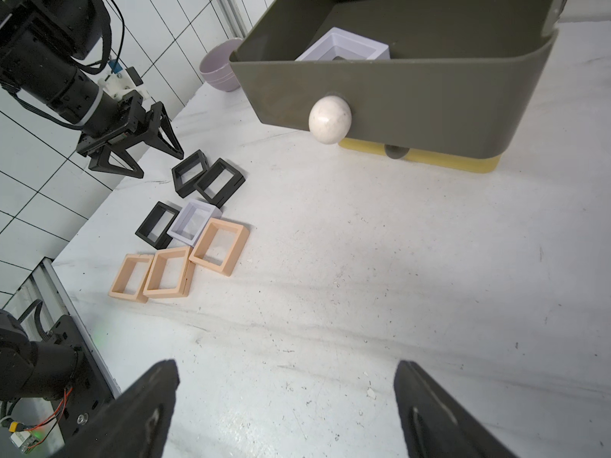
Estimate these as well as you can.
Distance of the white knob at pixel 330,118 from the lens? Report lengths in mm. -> 164 millimeters.
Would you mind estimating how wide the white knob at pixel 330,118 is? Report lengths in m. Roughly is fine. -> 0.03 meters.
